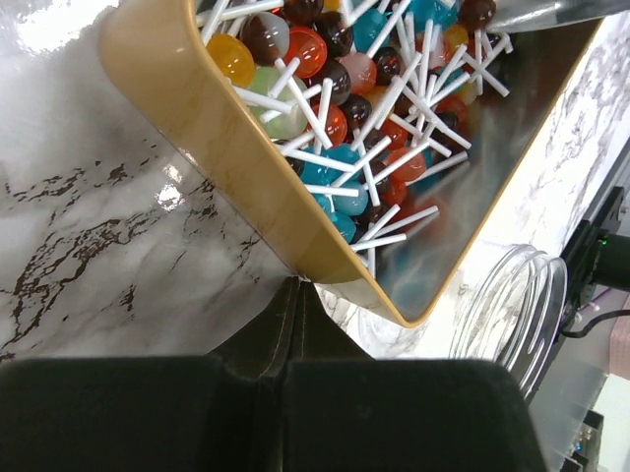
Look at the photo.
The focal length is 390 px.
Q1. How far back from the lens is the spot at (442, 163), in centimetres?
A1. 16.6 centimetres.

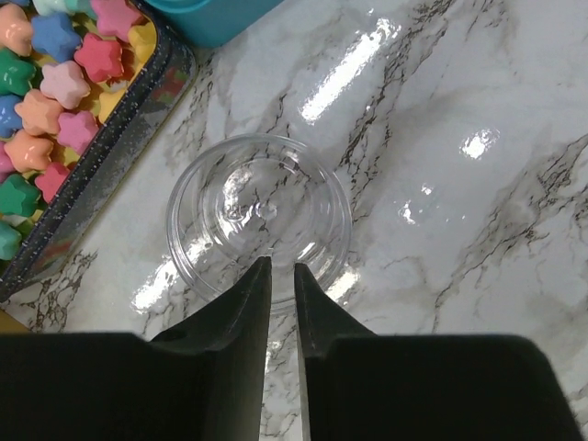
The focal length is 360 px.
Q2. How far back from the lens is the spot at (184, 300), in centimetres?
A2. 23.0 centimetres.

